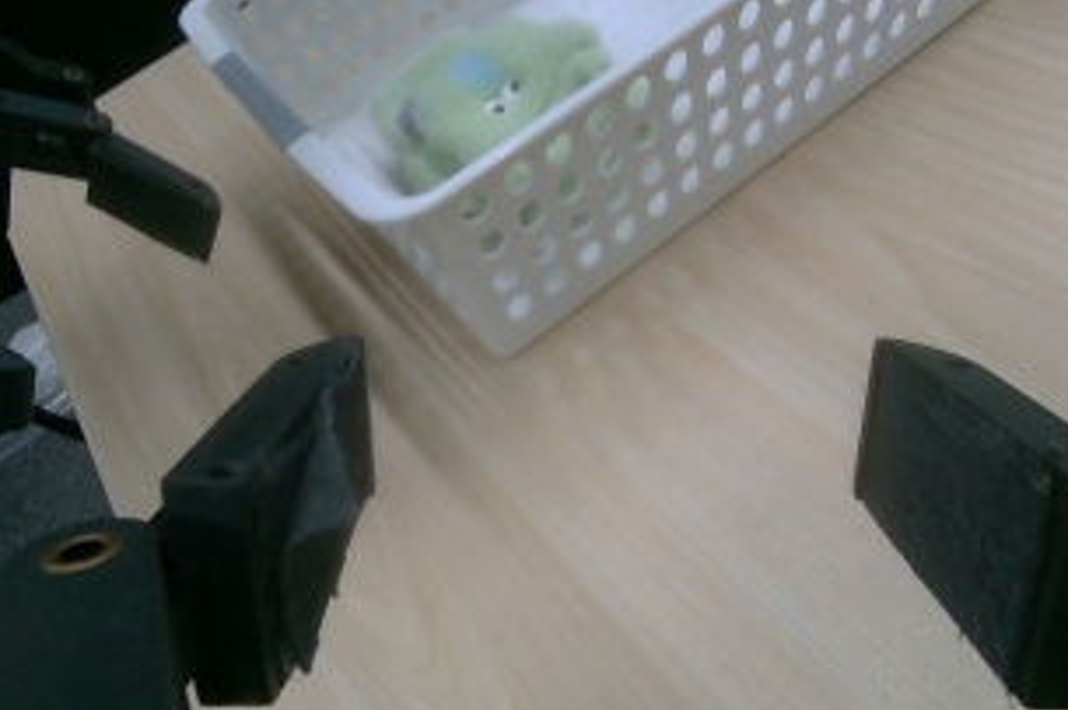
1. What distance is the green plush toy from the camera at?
Close to 28.7 centimeters.
